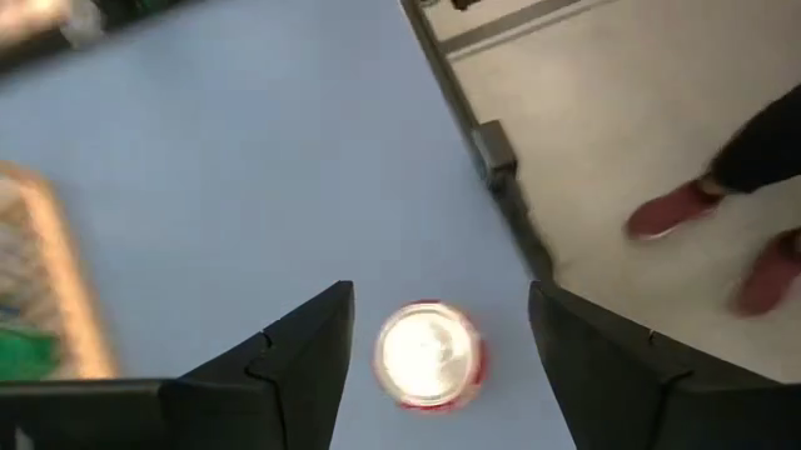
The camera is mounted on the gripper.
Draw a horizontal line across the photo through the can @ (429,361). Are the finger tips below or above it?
above
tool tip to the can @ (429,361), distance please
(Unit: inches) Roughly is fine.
5
